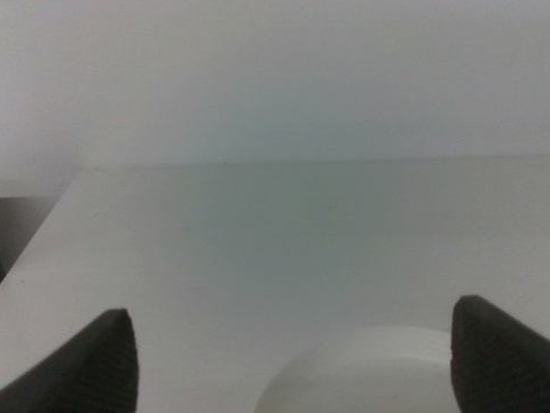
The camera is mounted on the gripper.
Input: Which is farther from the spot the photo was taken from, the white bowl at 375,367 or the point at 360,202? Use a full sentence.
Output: In this photo, of the white bowl at 375,367 and the point at 360,202, the more distant one is the point at 360,202.
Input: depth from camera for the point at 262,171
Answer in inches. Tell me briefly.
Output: The depth of the point at 262,171 is 25.6in.
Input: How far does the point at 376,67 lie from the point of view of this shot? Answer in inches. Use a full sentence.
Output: The camera sees the point at 376,67 at a depth of 23.8in.
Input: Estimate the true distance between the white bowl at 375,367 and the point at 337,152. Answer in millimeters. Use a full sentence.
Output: The vector from the white bowl at 375,367 to the point at 337,152 has a length of 347mm.
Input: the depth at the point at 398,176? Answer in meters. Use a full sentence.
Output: The camera sees the point at 398,176 at a depth of 0.628m.
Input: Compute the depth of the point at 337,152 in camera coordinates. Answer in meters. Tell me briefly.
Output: The depth of the point at 337,152 is 0.652m.
